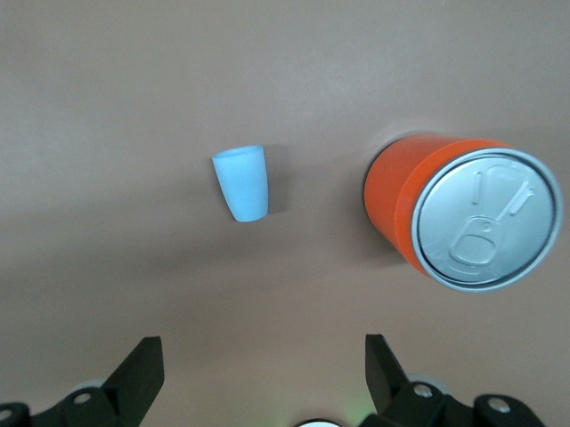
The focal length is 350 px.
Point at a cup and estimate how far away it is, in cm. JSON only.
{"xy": [241, 181], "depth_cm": 50.6}
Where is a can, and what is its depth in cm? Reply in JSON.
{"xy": [463, 213], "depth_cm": 37.3}
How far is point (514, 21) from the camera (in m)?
0.50
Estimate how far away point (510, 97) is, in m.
0.53
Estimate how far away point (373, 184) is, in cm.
51.3
